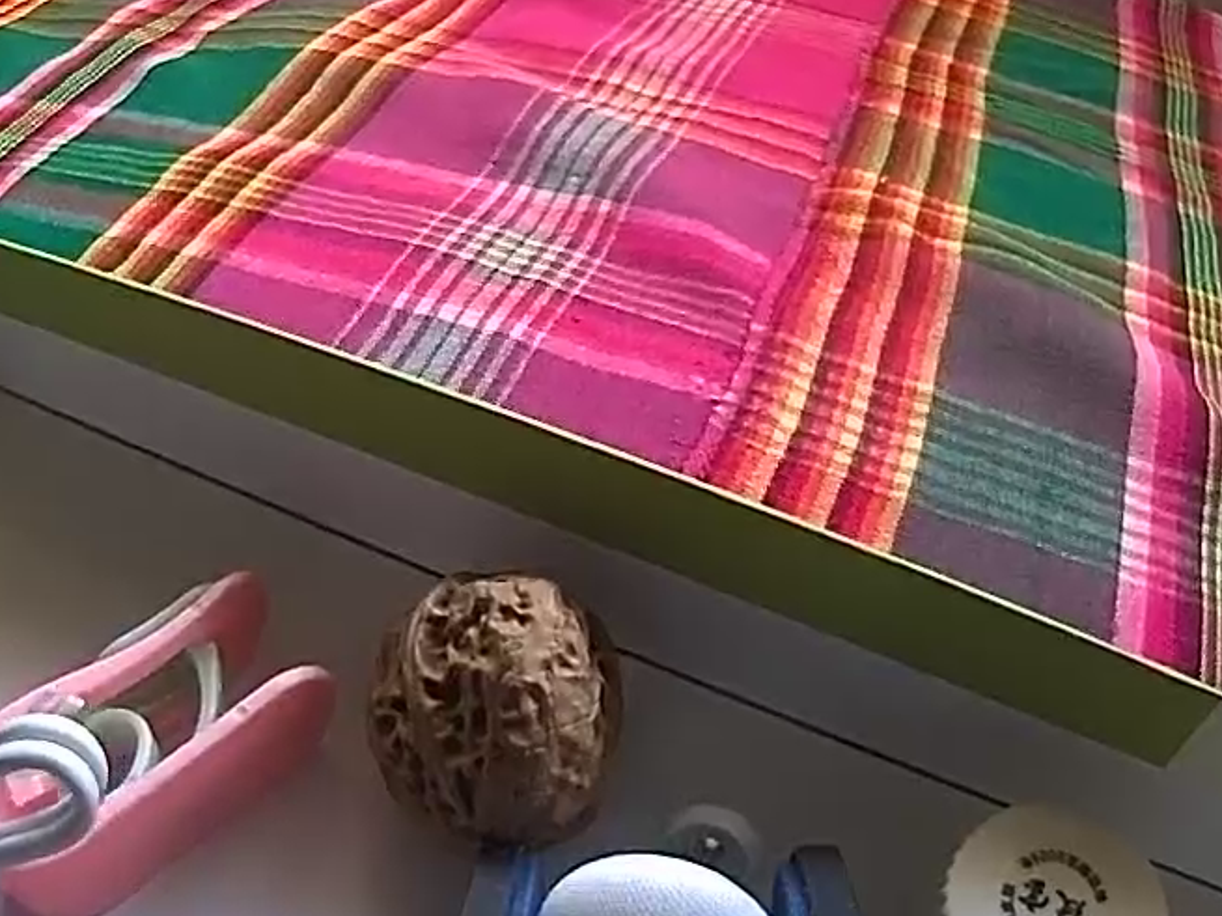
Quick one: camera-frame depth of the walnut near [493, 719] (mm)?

116mm.

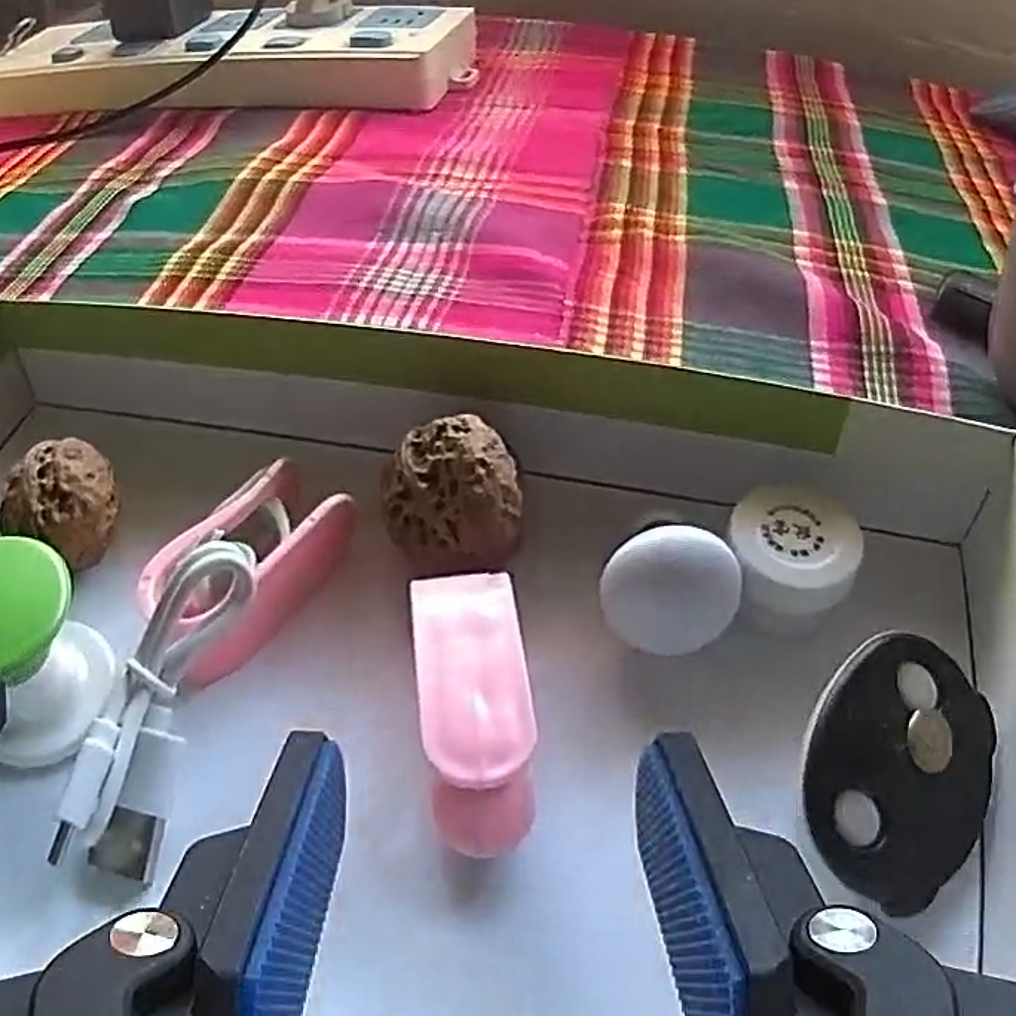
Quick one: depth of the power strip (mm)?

337mm.

